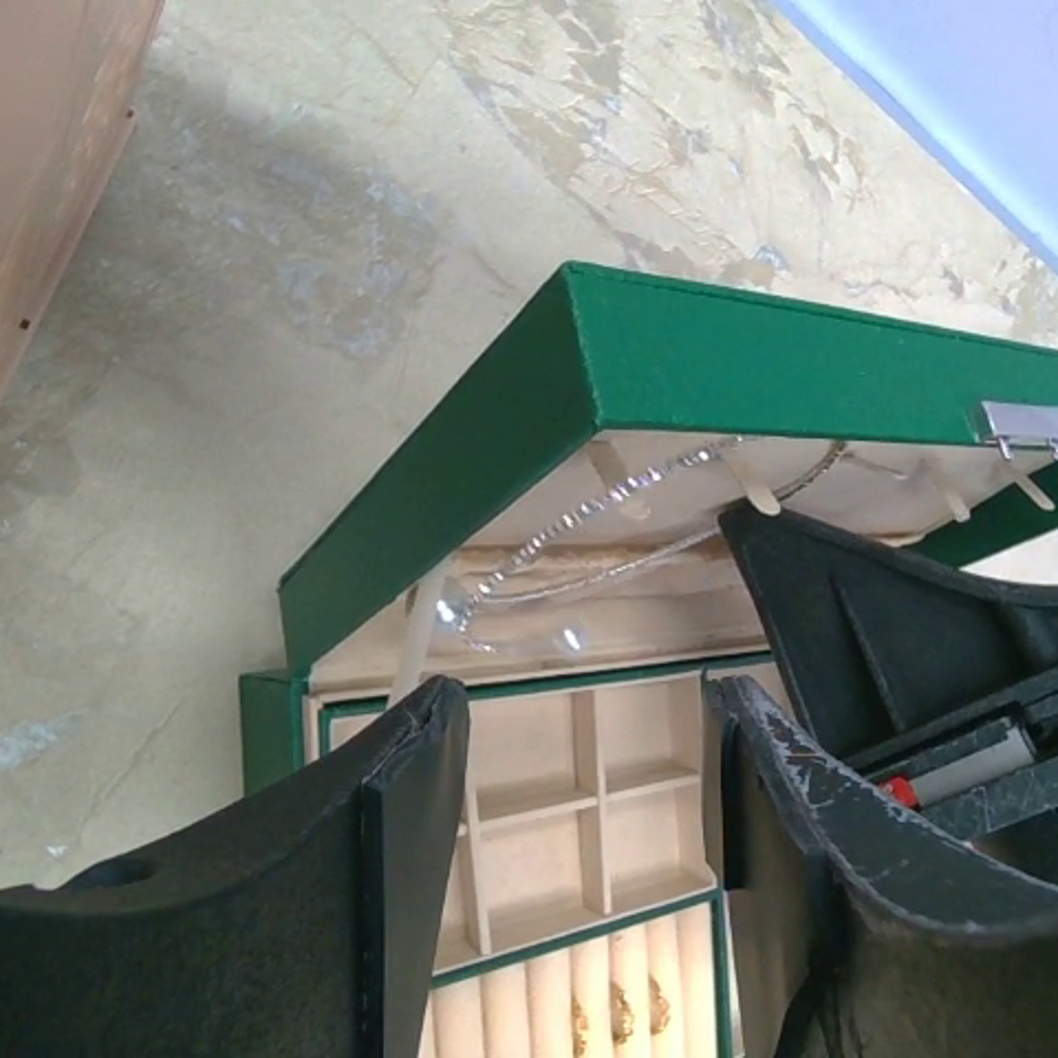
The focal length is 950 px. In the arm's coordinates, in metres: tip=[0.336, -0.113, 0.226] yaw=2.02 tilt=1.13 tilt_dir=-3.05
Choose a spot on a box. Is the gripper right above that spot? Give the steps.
Box: at (519, 567)
Going straight down, the gripper lands at: (281, 702)
Offset right in the picture ≈ 0.049 m
Offset up in the picture ≈ 0.039 m
Picture right, in the arm's axes = (cos(yaw), sin(yaw)) = (cos(2.02), sin(2.02)) = (-0.434, 0.901)
Picture up, in the arm's axes = (-sin(yaw), cos(yaw)) = (-0.901, -0.434)
Move = offset right × picture right + offset up × picture up = 0.049 × (-0.434, 0.901) + 0.039 × (-0.901, -0.434) = (-0.056, 0.027) m
New position = tip + move = (0.336, -0.113) + (-0.056, 0.027) = (0.280, -0.086) m
Distance to move = √((-0.056)² + 0.027²) = 0.062 m
Lined up (within 0.02 m)? 0.062 ≥ 0.02, so no
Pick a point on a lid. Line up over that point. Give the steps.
Lid: at (668, 397)
Going straight down, the gripper lands at: (281, 702)
Offset right in the picture ≈ 0.008 m
Offset up in the picture ≈ 0.048 m
Picture right, in the arm's axes = (cos(yaw), sin(yaw)) = (cos(2.02), sin(2.02)) = (-0.434, 0.901)
Picture up, in the arm's axes = (-sin(yaw), cos(yaw)) = (-0.901, -0.434)
Move = offset right × picture right + offset up × picture up = 0.008 × (-0.434, 0.901) + 0.048 × (-0.901, -0.434) = (-0.047, -0.014) m
New position = tip + move = (0.336, -0.113) + (-0.047, -0.014) = (0.289, -0.127) m
Distance to move = √((-0.047)² + (-0.014)²) = 0.049 m
Lined up to begin with (within 0.02 m)? 0.049 ≥ 0.02, so no
